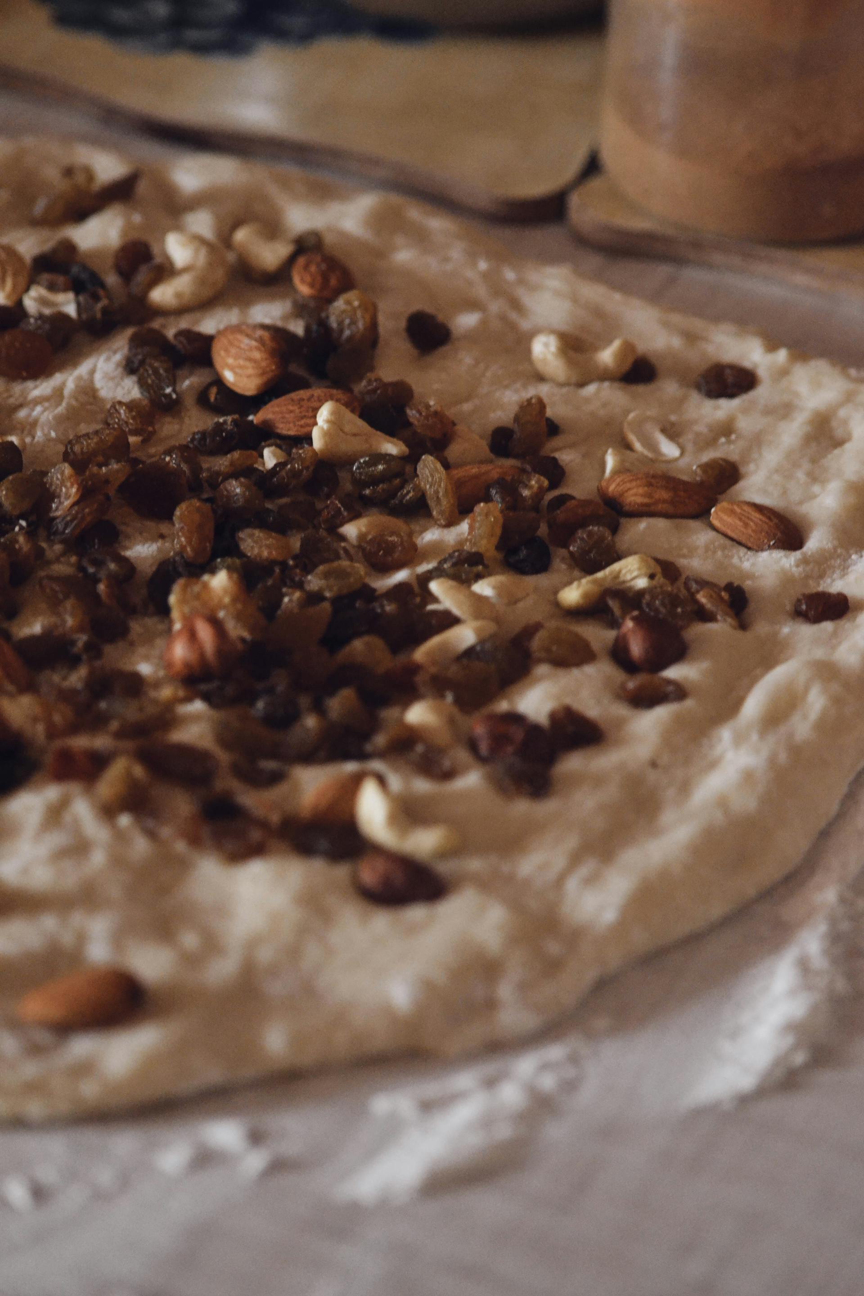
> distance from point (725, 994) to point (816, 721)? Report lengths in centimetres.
About 5.6 centimetres.
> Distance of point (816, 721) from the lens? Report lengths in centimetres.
About 35.0 centimetres.
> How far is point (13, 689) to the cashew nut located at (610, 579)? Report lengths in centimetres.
About 11.6 centimetres.
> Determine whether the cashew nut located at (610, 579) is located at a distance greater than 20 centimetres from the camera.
Yes.
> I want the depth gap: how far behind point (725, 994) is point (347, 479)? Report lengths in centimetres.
About 8.4 centimetres.
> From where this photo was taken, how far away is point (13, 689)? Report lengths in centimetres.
About 34.8 centimetres.
